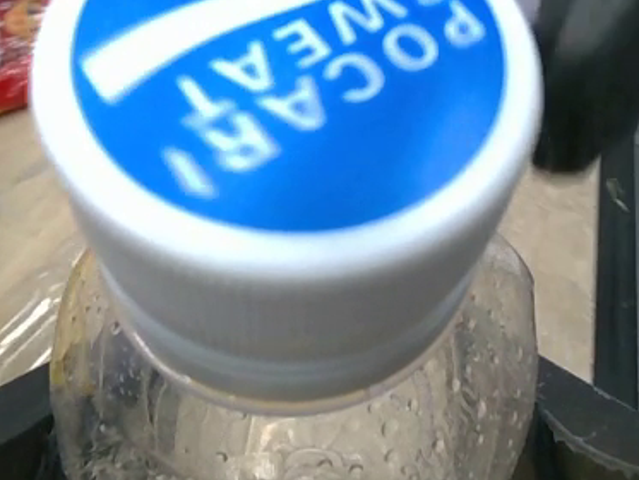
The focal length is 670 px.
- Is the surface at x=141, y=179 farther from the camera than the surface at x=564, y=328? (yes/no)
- no
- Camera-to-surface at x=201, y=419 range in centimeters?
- approx. 7.1 cm
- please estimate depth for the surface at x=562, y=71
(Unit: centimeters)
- approx. 4.8 cm
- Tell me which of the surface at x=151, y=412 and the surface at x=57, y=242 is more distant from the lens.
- the surface at x=57, y=242
